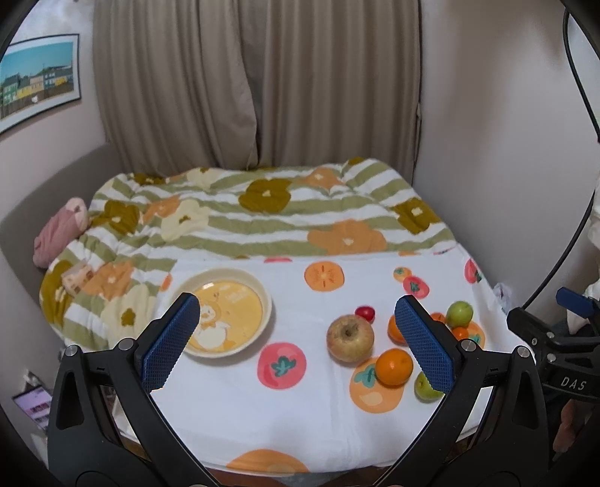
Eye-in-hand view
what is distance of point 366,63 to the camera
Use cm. The depth is 104.5 cm.
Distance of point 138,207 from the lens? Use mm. Close to 1009 mm.
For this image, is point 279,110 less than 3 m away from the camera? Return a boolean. true
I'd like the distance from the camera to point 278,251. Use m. 0.799 m or so.
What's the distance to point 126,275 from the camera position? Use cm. Estimated at 69.7 cm.
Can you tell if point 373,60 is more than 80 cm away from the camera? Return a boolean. true
